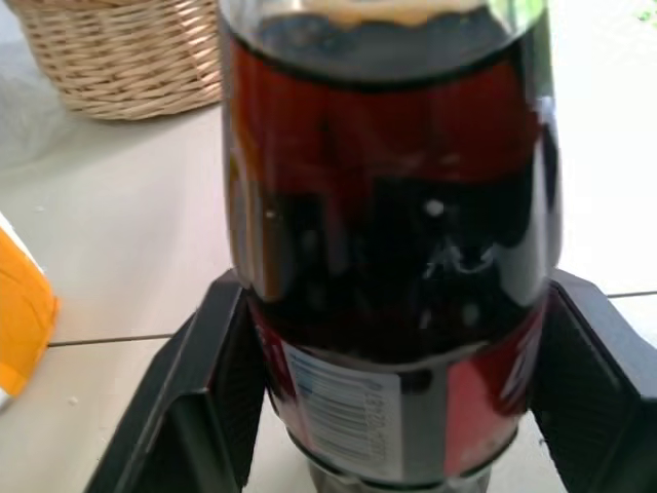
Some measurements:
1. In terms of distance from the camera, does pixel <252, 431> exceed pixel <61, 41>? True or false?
false
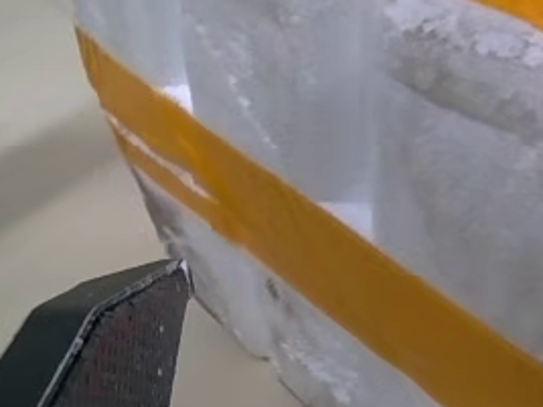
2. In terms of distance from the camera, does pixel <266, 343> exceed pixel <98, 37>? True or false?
true
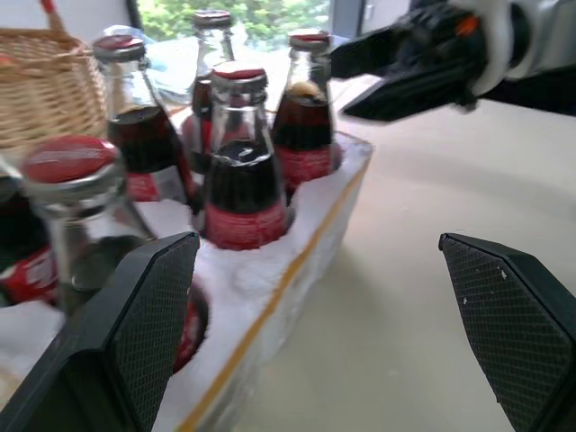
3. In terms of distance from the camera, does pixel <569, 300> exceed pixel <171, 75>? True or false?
false
